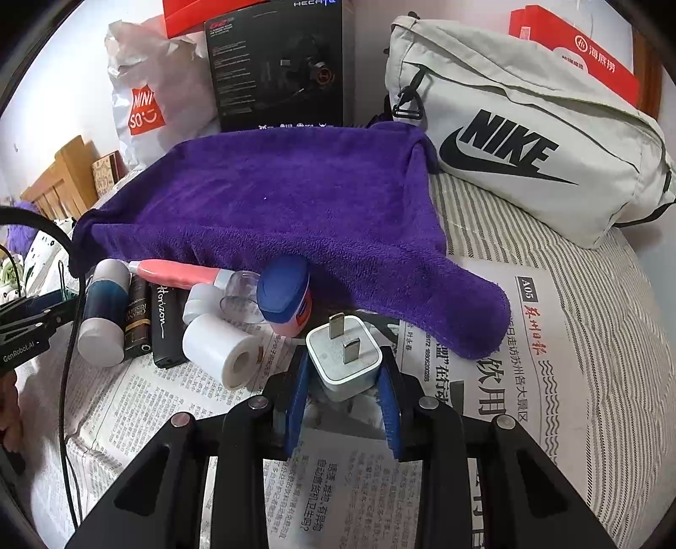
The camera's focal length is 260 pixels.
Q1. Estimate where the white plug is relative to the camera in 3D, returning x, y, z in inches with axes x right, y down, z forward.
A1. (0.0, 1.0, 3.8)

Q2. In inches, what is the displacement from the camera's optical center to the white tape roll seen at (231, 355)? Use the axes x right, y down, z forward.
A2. (-1.9, 1.1, 3.9)

